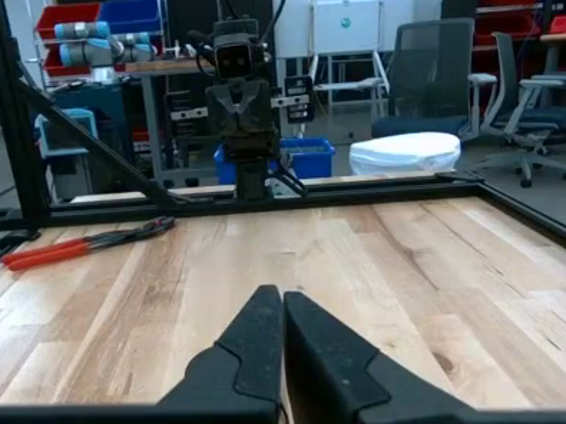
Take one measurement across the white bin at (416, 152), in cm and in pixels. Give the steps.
Physical size ≈ 41.7 cm
Endpoints: (349, 156), (458, 151)
Apparent size = sqrt((458 - 349)^2 + (156 - 151)^2) = 109 px
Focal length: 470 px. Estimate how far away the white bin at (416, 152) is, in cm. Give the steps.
Depth = focal length * physical size / apparent size = 470 * 41.7 / 109 = 179.8 cm
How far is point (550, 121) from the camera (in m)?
3.253
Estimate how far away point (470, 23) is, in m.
2.739
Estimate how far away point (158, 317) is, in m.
0.470
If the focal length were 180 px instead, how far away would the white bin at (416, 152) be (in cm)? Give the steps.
Depth = focal length * physical size / apparent size = 180 * 41.7 / 109 = 68.9 cm
